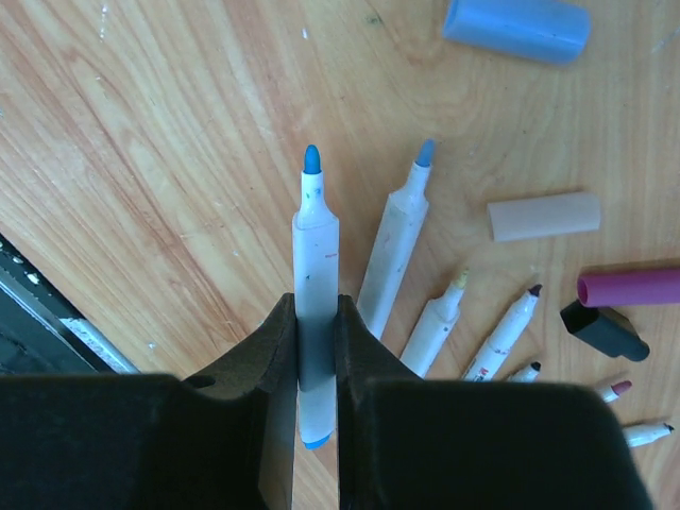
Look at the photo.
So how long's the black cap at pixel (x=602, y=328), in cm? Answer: Roughly 3.5cm.
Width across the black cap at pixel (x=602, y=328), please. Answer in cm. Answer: 1.5cm, roughly.
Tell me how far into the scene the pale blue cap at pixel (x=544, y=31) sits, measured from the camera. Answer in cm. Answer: 9.1cm from the camera.
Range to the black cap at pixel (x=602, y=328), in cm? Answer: Approximately 14.4cm.
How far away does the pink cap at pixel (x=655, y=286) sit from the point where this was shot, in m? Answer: I'd estimate 0.134m.
